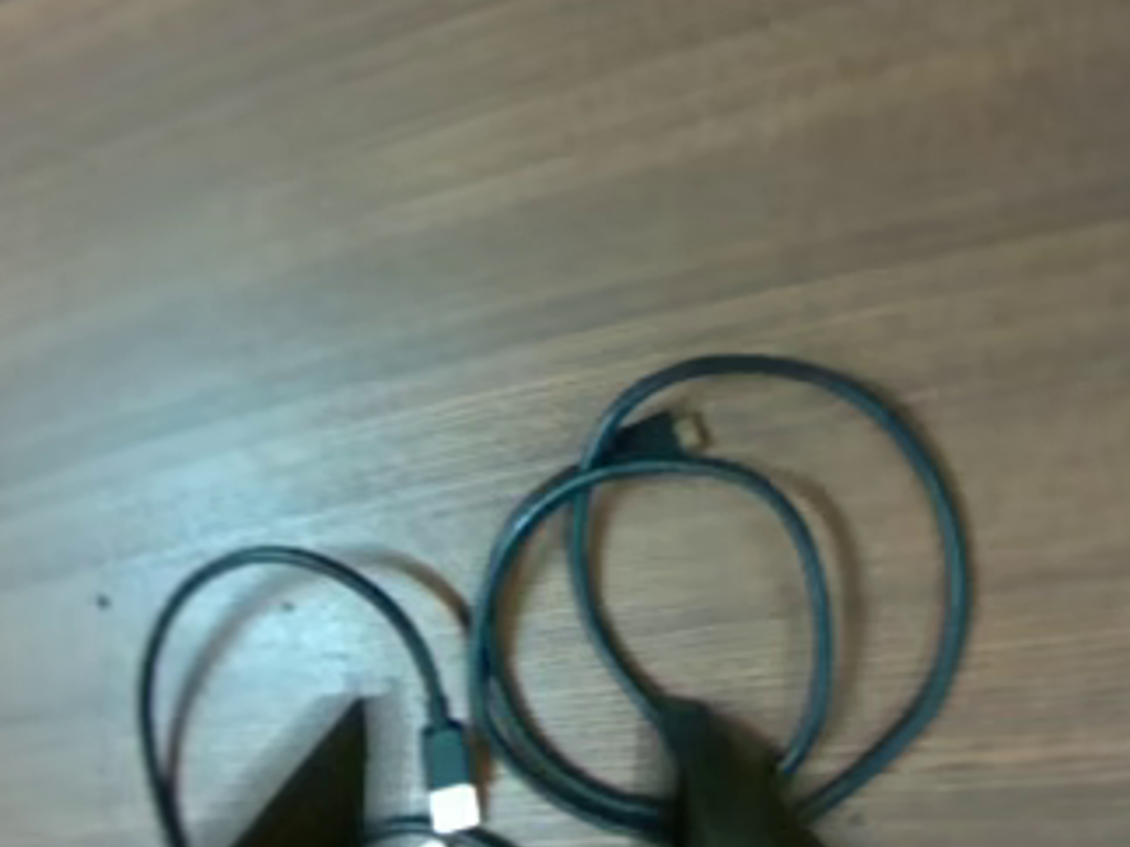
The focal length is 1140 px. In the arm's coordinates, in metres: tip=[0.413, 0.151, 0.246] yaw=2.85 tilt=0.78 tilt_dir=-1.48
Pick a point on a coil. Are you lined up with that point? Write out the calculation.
Coil: at (739, 369)
Spot straight below the gripper: (847, 692)
Error right in the picture ≈ -0.026 m
Error up in the picture ≈ 0.098 m
Picture right, in the arm's axes = (cos(yaw), sin(yaw)) = (cos(2.85), sin(2.85)) = (-0.958, 0.287)
Picture up, in the arm's axes = (-sin(yaw), cos(yaw)) = (-0.287, -0.958)
Move = error right × picture right + error up × picture up = -0.026 × (-0.958, 0.287) + 0.098 × (-0.287, -0.958) = (-0.003, -0.101) m
Goal = tip + move = (0.413, 0.151) + (-0.003, -0.101) = (0.410, 0.050) m
Length of the move = √((-0.003)² + (-0.101)²) = 0.101 m
Lined up (within 0.02 m)? 0.101 ≥ 0.02, so no
